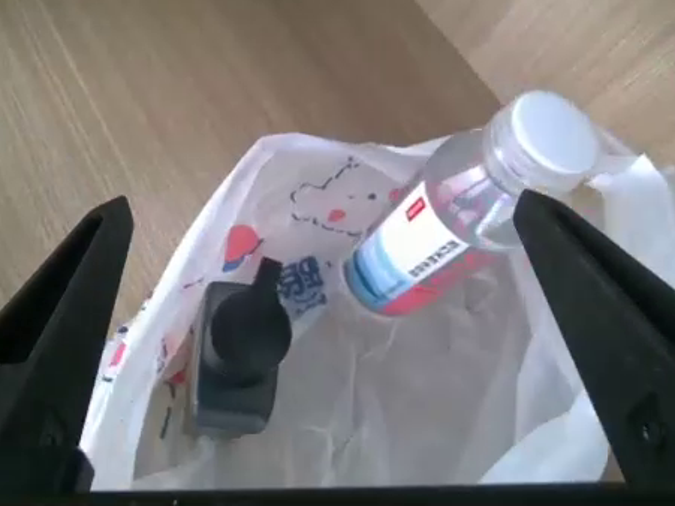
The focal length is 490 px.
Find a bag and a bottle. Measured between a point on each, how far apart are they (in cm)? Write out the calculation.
Bag: at (431, 395), depth ≈ 30.7 cm
Bottle: at (442, 234), depth ≈ 20.3 cm
Offset in the image plane ≈ 10.6 cm
Depth offset = 30.7 - 20.3 = 10.4 cm
Straight-line distance = sqrt(offset in the image plane^2 + depth offset^2) = sqrt(10.6^2 + 10.4^2) = 14.8 cm
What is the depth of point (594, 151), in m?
0.17
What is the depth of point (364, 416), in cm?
29.6
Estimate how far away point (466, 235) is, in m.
0.20
